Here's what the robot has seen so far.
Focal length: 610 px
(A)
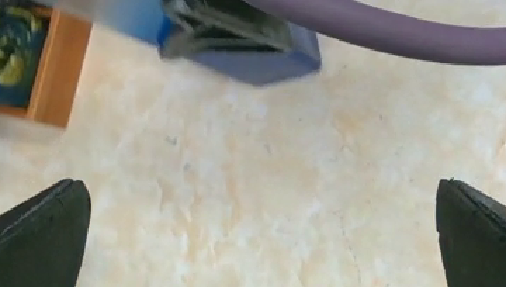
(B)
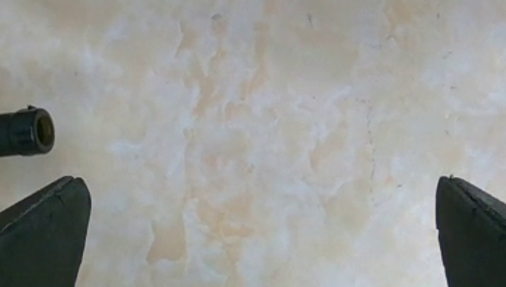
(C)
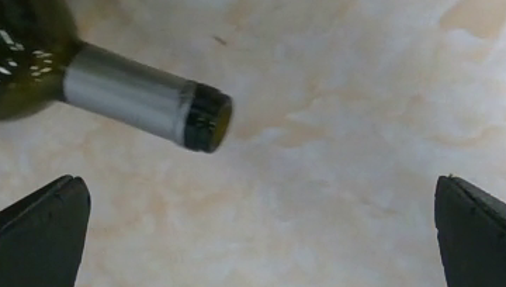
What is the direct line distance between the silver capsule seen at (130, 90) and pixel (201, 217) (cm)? That's roughly 12.5 centimeters.
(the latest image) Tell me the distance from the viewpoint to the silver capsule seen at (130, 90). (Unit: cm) Looks like 25.8 centimeters.
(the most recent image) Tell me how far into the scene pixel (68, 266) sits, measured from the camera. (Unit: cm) Around 13.6 centimeters.
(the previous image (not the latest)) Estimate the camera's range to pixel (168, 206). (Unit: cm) About 44.6 centimeters.
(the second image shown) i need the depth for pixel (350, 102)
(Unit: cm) Looks like 42.5 centimeters.
